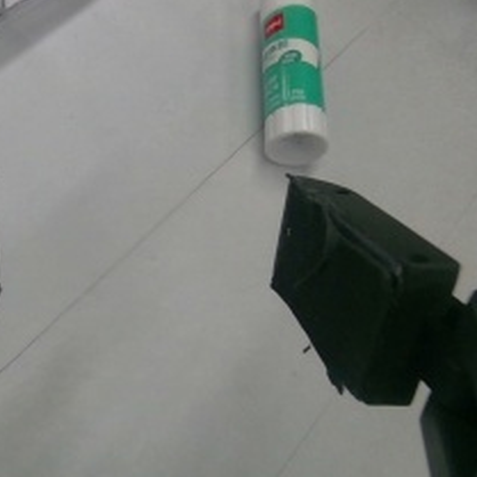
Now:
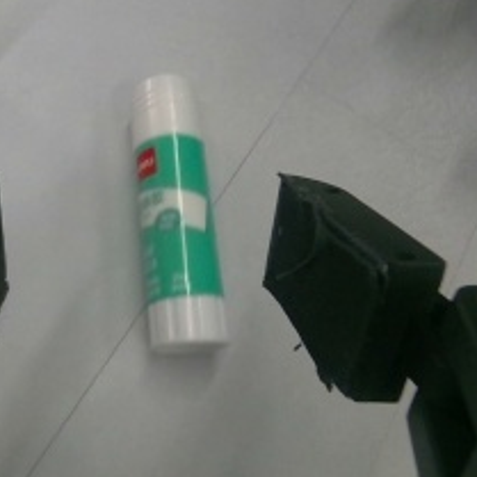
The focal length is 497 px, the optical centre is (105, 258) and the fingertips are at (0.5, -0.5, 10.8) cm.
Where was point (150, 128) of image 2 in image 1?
[278, 1]
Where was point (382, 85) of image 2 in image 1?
[456, 21]
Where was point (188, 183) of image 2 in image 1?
[307, 37]
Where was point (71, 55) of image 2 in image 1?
out of view
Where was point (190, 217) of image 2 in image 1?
[308, 56]
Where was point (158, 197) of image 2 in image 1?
[283, 44]
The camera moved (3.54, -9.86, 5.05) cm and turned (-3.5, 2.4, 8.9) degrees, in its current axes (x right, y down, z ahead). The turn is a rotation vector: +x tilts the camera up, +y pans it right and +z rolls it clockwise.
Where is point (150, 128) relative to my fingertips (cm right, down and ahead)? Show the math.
Match in image 1: (278, 1)
Lens distortion: small
Without the rotation = (278, 1) rotated by (3.5, -2.4, -8.9) degrees = (216, -58)
Shift in y = -58 - 128 = -186 px
Pixels from centre = -58 - 258 = -316 px
Depth = (focal length × move down - pixels from centre × move ahead) / shift = (497 × (-9.86) - (-316) × 5.05) / (-186) = (-4900.42 - (-1595.8)) / (-186) = -3304.62 / (-186) = 17.8 cm
Right of the camera = (x - centre x) × depth / focal length = (150 - 105) × 17.8 / 497 = 1.6 cm
Down from the camera = (y - centre y) × depth / focal length = (128 - 258) × 17.8 / 497 = -4.7 cm
From the fingertips = (right, down, depth) - fingertips = (1.6, -4.7, 17.8) - (0.5, -0.5, 10.8) = (1.1, -4.2, 7.0) cm
Would closing now pinch that exact spot? no
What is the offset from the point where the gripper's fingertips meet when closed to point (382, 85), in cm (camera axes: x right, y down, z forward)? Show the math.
Match in image 1: (456, 21)
Lens distortion: small
Without the rotation = (456, 21) rotated by (3.5, -2.4, -8.9) degrees = (394, -61)
Shift in y = -61 - 85 = -146 px
Pixels from centre = -61 - 258 = -319 px
Depth = (focal length × move down - pixels from centre × move ahead) / shift = (497 × (-9.86) - (-319) × 5.05) / (-146) = (-4900.42 - (-1610.95)) / (-146) = -3289.47 / (-146) = 22.5 cm
Right of the camera ≈ 12.7 cm
Down from the camera ≈ -7.9 cm
From the fingertips = (right, down, depth) - fingertips = (12.7, -7.9, 22.5) - (0.5, -0.5, 10.8) = (12.2, -7.4, 11.7) cm
Would closing now pinch that exact spot? no
